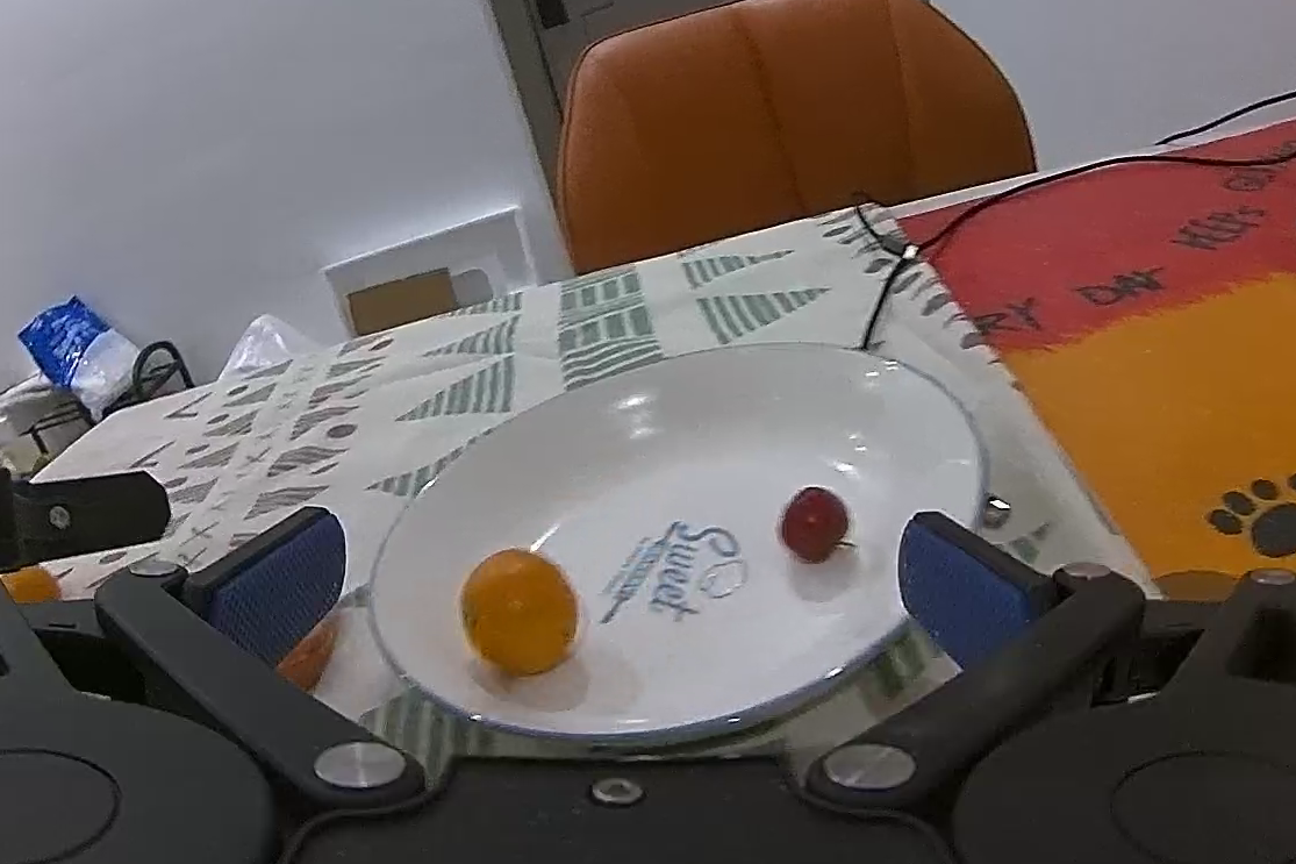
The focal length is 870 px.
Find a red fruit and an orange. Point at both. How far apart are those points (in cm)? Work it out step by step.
Red fruit: at (815, 519), depth: about 26.9 cm
Orange: at (518, 604), depth: about 24.7 cm
Difference in the image plane: about 9.5 cm
Depth difference = 26.9 - 24.7 = 2.2 cm
Distance = sqrt(difference in the image plane^2 + depth difference^2) = sqrt(9.5^2 + 2.2^2) = 9.8 cm
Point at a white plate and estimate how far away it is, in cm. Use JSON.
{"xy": [666, 472], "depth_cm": 34.9}
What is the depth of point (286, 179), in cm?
183.3
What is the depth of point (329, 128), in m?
1.794
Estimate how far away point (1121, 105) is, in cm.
106.3
